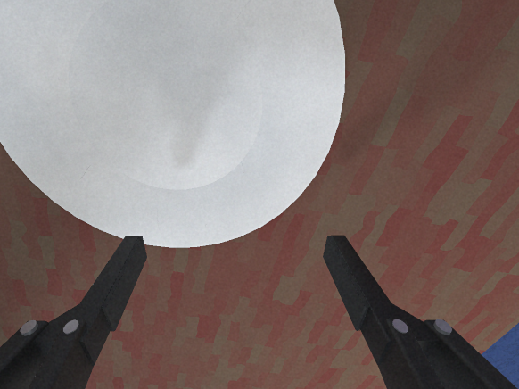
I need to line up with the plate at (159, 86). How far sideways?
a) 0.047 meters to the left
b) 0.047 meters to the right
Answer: a
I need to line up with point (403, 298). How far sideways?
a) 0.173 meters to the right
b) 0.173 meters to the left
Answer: a
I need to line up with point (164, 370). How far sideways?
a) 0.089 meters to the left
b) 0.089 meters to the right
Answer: a
